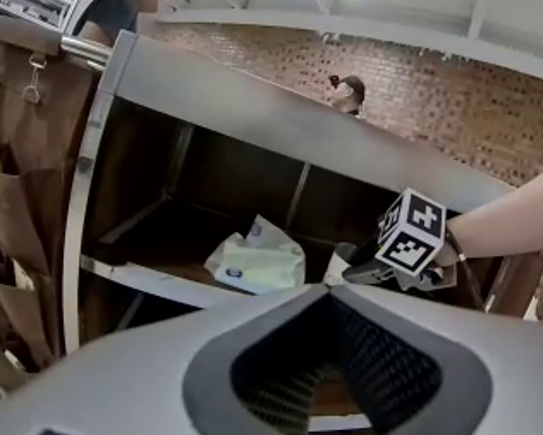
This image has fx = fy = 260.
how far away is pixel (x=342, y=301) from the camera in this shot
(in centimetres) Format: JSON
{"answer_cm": 10.4}
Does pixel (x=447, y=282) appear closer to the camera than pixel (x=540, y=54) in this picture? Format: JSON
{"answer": true}
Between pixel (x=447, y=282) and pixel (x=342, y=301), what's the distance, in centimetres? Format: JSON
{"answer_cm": 34.3}
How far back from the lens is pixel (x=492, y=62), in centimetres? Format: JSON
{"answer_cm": 151.9}
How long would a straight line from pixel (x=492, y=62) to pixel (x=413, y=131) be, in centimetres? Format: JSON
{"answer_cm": 101.5}
